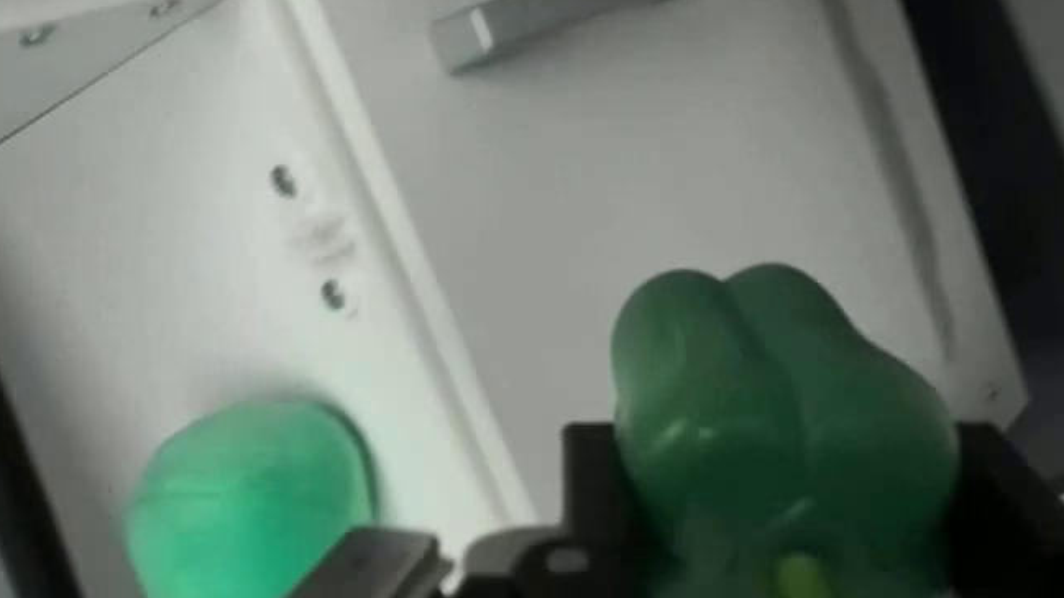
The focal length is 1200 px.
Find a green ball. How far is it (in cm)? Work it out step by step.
Location: (248, 500)
Endpoints: (145, 595), (339, 414)
Size in pixels = √((339 - 145)² + (595 - 414)²) = 265 px
Actual size ≈ 6.6 cm
Depth = focal length × actual size / size in pixels = 1200 × 6.6 / 265 = 29.9 cm
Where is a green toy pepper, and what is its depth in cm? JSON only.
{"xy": [788, 446], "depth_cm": 14.8}
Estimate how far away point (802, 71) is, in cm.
41.6
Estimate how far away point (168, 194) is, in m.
0.332
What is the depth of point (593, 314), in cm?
33.1
